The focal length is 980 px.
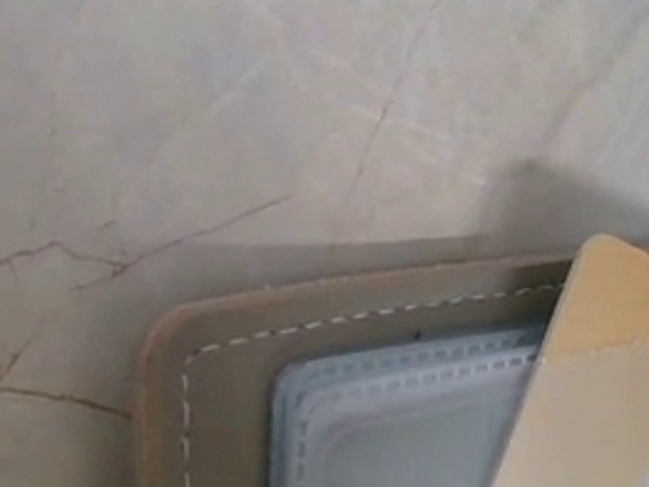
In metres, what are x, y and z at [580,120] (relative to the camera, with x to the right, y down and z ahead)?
(0.027, -0.013, 0.109)

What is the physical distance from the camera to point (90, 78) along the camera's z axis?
78 mm

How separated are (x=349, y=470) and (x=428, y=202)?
0.03 m

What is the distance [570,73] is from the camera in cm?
10.7

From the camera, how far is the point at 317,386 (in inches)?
3.39

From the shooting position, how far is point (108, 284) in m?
0.08

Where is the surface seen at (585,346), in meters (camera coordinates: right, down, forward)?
(0.027, 0.011, 0.102)

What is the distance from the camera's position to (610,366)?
105 millimetres

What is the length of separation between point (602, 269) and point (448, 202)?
18 mm

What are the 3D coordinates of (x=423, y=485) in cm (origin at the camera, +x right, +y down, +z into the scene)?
(1.0, 2.4, 9.4)

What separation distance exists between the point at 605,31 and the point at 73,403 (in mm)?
68

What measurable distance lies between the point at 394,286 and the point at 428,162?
0.01m

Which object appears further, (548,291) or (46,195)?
(548,291)

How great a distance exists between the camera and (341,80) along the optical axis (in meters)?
0.09

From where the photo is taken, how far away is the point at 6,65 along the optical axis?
7.4 centimetres

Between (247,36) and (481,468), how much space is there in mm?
48

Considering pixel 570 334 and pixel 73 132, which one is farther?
pixel 570 334

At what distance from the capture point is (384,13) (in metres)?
0.09

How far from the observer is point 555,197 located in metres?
0.11

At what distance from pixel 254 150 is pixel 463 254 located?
28mm
